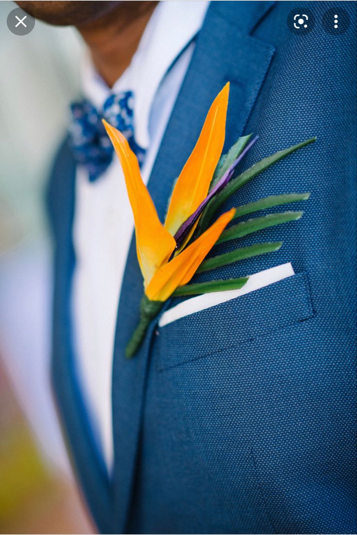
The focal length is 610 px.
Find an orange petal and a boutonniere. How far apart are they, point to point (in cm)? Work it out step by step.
Orange petal: at (141, 211), depth ~ 34.5 cm
Boutonniere: at (197, 216), depth ~ 35.9 cm
Gap in the image plane ~ 3.2 cm
Depth gap = 35.9 - 34.5 = 1.4 cm
Distance = sqrt(gap in the image plane**2 + depth gap**2) = sqrt(3.2**2 + 1.4**2) = 3.5 cm
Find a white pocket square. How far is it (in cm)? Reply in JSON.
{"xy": [226, 295], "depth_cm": 38.0}
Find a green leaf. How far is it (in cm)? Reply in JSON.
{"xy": [243, 180], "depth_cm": 35.5}
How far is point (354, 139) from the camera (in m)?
0.36
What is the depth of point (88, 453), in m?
0.56
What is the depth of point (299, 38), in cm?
38.0
